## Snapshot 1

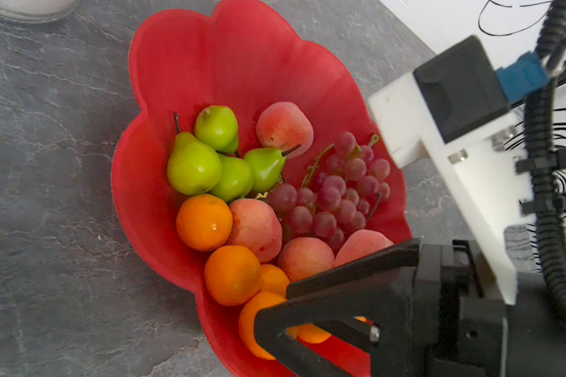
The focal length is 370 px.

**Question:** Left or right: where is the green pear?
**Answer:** left

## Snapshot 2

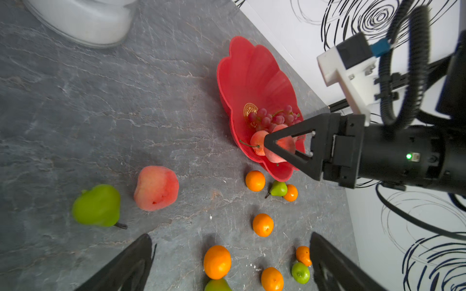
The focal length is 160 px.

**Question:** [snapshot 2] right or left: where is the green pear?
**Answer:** left

